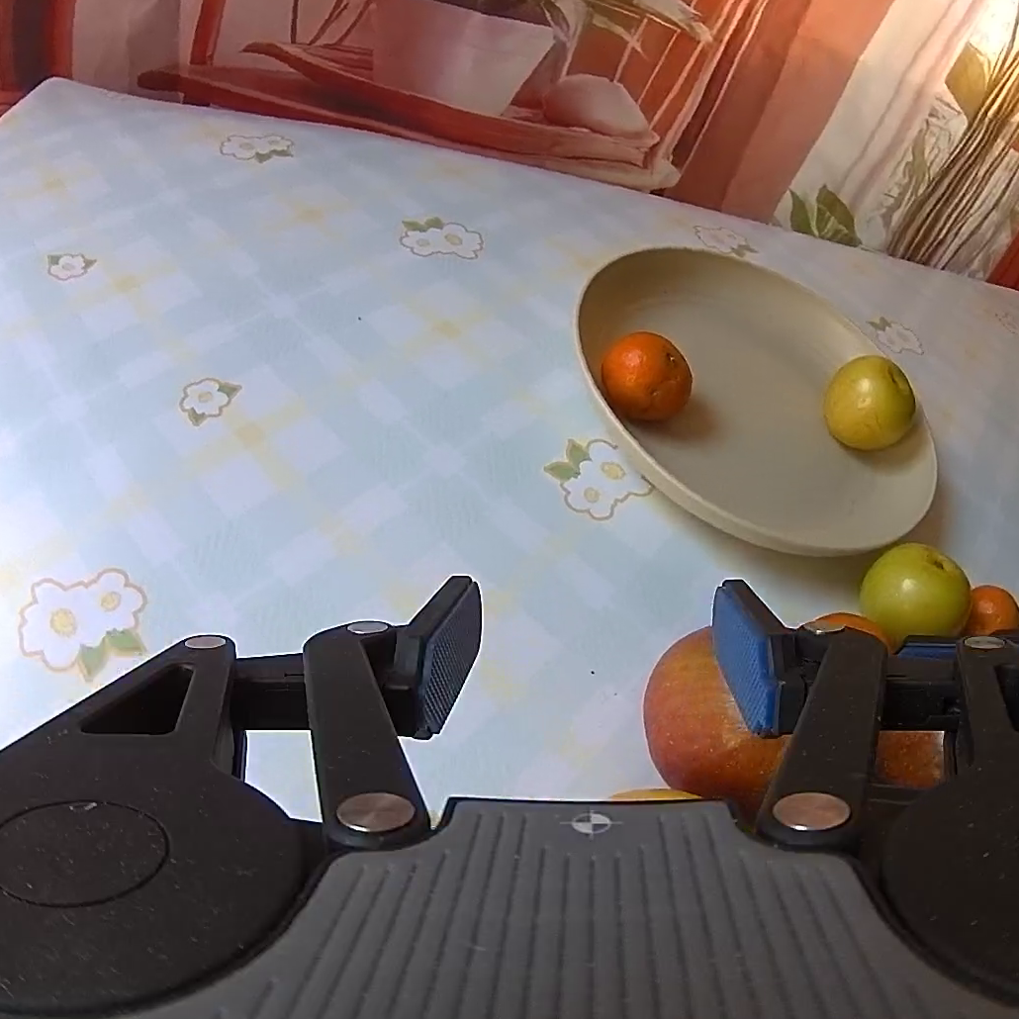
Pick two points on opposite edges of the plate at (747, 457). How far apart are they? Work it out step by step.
Physical size ≈ 19.2 cm
Edges: (582, 289), (922, 516)
Size in pixels = sqrt((922 - 582)^2 + (516 - 289)^2) = 409 px
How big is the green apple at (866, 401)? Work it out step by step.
Physical size ≈ 4.6 cm
Edges: (850, 361), (886, 447)
Size in pixels = sqrt((886 - 850)^2 + (447 - 361)^2) = 93 px
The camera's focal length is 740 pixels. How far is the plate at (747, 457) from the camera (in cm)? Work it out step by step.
Distance from the camera = focal length * physical size / size in pixels = 740 * 19.2 / 409 = 34.7 cm
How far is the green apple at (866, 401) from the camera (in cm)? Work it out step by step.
Distance from the camera = focal length * physical size / size in pixels = 740 * 4.6 / 93 = 36.6 cm
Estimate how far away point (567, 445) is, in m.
0.310
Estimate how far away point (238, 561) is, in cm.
22.5
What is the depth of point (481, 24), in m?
0.489
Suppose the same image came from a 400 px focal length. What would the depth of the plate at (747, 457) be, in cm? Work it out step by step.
Distance from the camera = focal length * physical size / size in pixels = 400 * 19.2 / 409 = 18.8 cm
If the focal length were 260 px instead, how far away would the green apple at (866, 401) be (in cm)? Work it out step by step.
Distance from the camera = focal length * physical size / size in pixels = 260 * 4.6 / 93 = 12.9 cm
